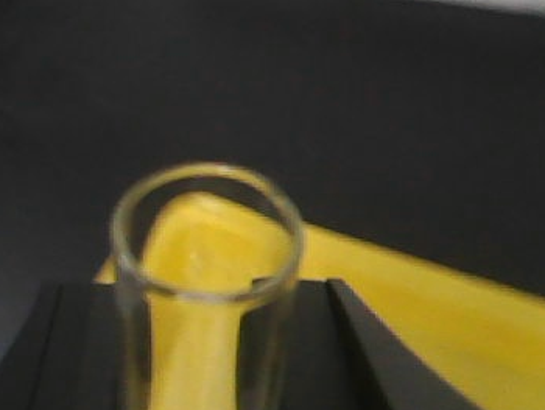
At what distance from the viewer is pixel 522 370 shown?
0.358 m

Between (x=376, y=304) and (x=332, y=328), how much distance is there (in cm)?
27.7

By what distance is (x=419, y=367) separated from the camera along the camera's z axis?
0.095 metres

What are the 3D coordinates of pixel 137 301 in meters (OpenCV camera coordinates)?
(-0.016, 0.012, 0.094)

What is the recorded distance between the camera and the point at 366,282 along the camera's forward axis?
375 mm

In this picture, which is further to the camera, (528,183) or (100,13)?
(100,13)

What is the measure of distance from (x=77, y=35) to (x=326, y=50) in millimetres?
216

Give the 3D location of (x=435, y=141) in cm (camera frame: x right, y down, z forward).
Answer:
(9.0, -3.6, 44.2)

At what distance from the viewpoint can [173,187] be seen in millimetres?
214

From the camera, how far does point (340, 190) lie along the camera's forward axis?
44.2cm

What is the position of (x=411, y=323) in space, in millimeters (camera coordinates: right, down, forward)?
(64, 55, 379)

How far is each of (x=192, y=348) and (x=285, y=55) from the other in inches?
17.35

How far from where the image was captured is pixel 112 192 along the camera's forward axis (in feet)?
1.623

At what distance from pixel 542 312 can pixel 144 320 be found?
277 mm

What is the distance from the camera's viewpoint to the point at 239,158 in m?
0.476

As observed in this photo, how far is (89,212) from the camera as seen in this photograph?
0.491 meters

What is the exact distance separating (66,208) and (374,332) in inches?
16.72

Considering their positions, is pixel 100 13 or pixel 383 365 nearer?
pixel 383 365

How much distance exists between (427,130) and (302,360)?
1.188 ft

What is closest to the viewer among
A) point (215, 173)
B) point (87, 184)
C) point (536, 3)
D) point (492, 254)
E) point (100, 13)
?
point (215, 173)

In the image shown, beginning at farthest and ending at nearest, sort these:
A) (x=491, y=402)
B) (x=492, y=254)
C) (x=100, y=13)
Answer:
(x=100, y=13), (x=492, y=254), (x=491, y=402)

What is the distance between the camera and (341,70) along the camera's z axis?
493mm

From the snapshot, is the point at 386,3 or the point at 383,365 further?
the point at 386,3
